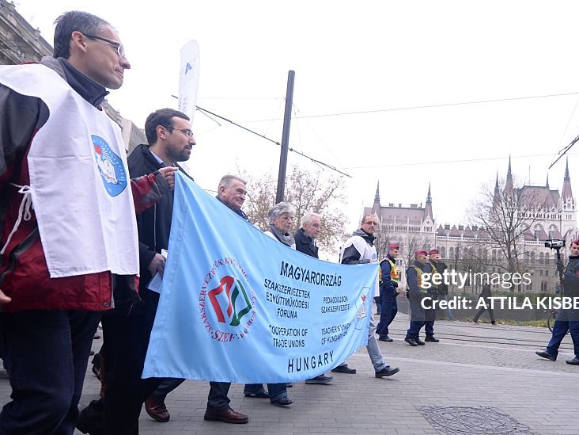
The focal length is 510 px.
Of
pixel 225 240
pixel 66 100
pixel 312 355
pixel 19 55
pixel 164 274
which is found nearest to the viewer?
pixel 66 100

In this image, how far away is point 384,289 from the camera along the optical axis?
33.6 feet

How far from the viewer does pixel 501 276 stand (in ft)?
90.8

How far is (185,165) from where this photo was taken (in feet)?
21.3

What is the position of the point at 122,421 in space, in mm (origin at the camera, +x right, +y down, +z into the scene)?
(-875, 1075, 2799)

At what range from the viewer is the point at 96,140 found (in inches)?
91.2

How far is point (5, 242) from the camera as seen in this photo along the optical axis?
201 centimetres

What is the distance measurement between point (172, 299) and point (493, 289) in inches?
1411

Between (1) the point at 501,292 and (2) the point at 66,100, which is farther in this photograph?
(1) the point at 501,292

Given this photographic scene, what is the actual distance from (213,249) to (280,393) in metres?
2.14

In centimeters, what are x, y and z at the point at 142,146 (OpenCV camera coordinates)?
(-92, -45, 335)

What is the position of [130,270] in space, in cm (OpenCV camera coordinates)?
(-71, 24, 238)

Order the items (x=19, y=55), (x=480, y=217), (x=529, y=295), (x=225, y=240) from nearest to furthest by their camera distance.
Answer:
(x=225, y=240) → (x=529, y=295) → (x=19, y=55) → (x=480, y=217)

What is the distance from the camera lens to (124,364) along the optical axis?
285cm

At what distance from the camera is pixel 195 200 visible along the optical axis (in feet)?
11.4

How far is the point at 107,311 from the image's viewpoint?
280 cm

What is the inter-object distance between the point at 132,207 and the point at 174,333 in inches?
40.9

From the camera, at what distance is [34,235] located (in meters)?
2.03

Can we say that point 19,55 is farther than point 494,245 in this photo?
No

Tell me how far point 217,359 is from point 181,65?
679 centimetres

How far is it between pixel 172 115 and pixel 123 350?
5.13ft

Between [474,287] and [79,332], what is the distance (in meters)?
34.0

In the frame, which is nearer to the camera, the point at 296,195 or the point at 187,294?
the point at 187,294
